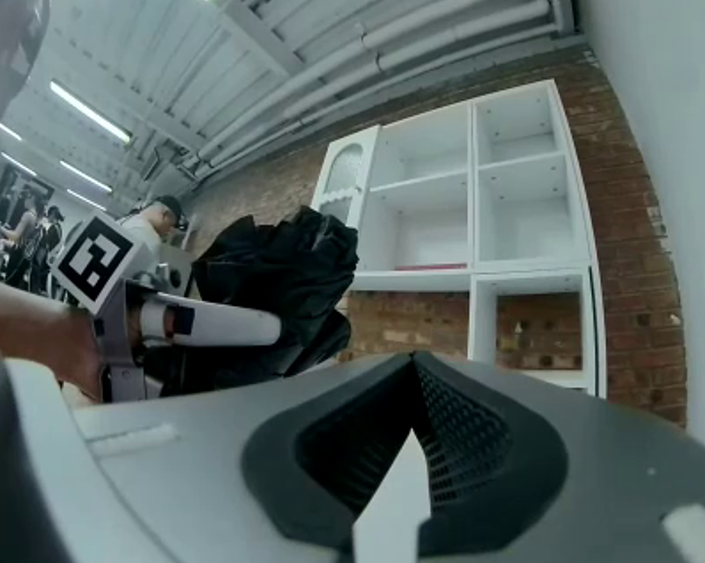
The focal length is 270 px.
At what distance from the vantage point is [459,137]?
0.946 m

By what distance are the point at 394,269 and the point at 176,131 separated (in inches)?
134.62

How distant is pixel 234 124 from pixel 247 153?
0.389 m

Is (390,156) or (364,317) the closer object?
(390,156)

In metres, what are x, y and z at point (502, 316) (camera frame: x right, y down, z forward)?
(0.506, 0.137, 0.841)

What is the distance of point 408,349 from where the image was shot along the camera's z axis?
1.055m

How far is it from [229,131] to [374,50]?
1.564 metres

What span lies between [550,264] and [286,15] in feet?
7.255

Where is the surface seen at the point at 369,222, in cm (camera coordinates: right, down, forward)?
(5.8, -21.8, 97.9)

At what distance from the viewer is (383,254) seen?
1.045m

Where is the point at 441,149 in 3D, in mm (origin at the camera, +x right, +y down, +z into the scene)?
(385, -586, 1049)

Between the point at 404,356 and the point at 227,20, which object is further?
the point at 227,20

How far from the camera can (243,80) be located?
2.032 meters

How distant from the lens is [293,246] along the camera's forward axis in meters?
0.233

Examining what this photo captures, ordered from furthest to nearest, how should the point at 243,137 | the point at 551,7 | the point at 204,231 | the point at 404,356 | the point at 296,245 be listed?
the point at 204,231, the point at 243,137, the point at 551,7, the point at 296,245, the point at 404,356

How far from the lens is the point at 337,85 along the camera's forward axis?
1474 mm

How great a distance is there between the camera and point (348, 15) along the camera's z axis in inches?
49.79

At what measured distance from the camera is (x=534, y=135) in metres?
0.796

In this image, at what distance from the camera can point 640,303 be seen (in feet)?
1.784

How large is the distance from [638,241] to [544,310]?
1.334 feet

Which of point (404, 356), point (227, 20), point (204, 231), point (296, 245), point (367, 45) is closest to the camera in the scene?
point (404, 356)

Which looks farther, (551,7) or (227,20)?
(227,20)

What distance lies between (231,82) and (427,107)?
196.7cm
